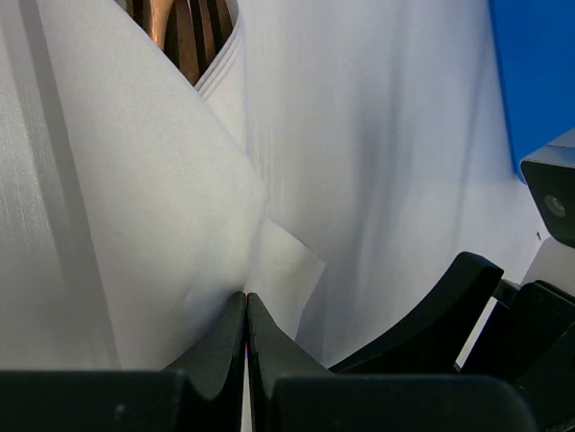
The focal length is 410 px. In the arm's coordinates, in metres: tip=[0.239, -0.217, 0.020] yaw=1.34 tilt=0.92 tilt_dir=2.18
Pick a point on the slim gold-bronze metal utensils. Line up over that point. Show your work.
Slim gold-bronze metal utensils: pixel (184, 31)
Spot straight below the gripper: (225, 295)
Offset right in the image ~ -0.021 m
Offset up in the image ~ 0.086 m
Image right, in the arm's axes = (cos(yaw), sin(yaw)) = (cos(1.34), sin(1.34)) = (0.229, 0.973)
Image up, in the arm's axes = (-sin(yaw), cos(yaw)) = (-0.973, 0.229)
Move = offset right * image right + offset up * image up = -0.021 * (0.229, 0.973) + 0.086 * (-0.973, 0.229) = (-0.088, -0.001) m
Target = tip + move = (0.239, -0.217) + (-0.088, -0.001) = (0.151, -0.218) m
Length of the move = sqrt((-0.088)**2 + (-0.001)**2) = 0.088 m
Lined up before moving (within 0.02 m)? 0.088 >= 0.02, so no
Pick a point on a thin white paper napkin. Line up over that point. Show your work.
Thin white paper napkin: pixel (158, 188)
Spot straight below the gripper: (225, 295)
Offset right in the image ~ -0.032 m
Offset up in the image ~ 0.043 m
Image right, in the arm's axes = (cos(yaw), sin(yaw)) = (cos(1.34), sin(1.34)) = (0.229, 0.973)
Image up, in the arm's axes = (-sin(yaw), cos(yaw)) = (-0.973, 0.229)
Move = offset right * image right + offset up * image up = -0.032 * (0.229, 0.973) + 0.043 * (-0.973, 0.229) = (-0.049, -0.021) m
Target = tip + move = (0.239, -0.217) + (-0.049, -0.021) = (0.190, -0.238) m
Length of the move = sqrt((-0.049)**2 + (-0.021)**2) = 0.053 m
Lined up before moving (within 0.02 m)? 0.053 >= 0.02, so no
